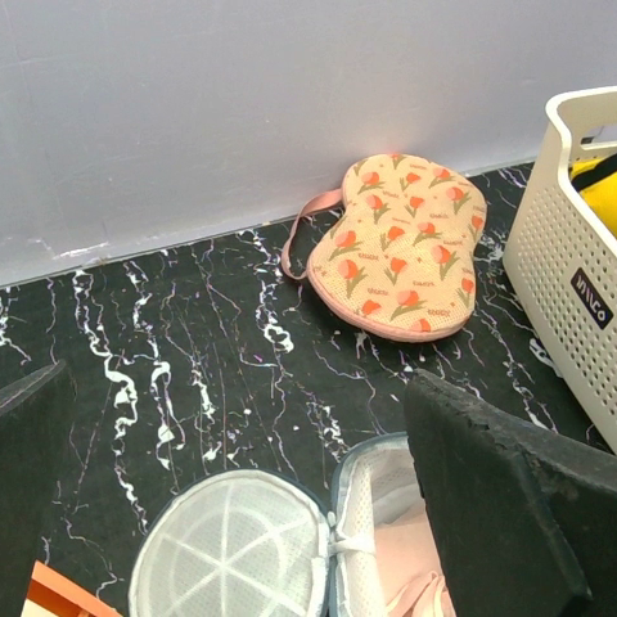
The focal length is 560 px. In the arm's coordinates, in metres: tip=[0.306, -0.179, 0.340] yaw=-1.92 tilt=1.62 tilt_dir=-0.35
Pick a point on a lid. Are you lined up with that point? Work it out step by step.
Lid: pixel (232, 559)
Where the gripper would land if it went straight down: below the image
Error right in the image ≈ -0.010 m
Error up in the image ≈ 0.054 m
Image right, in the arm's axes = (cos(yaw), sin(yaw)) = (cos(-1.92), sin(-1.92)) = (-0.342, -0.940)
Image up, in the arm's axes = (-sin(yaw), cos(yaw)) = (0.940, -0.342)
Move = error right · image right + error up · image up = -0.010 · (-0.342, -0.940) + 0.054 · (0.940, -0.342) = (0.054, -0.009) m
Target = tip + move = (0.306, -0.179) + (0.054, -0.009) = (0.360, -0.188) m
Length of the move = √(0.054² + (-0.009)²) = 0.055 m
Lined up (within 0.02 m)? 0.055 ≥ 0.02, so no
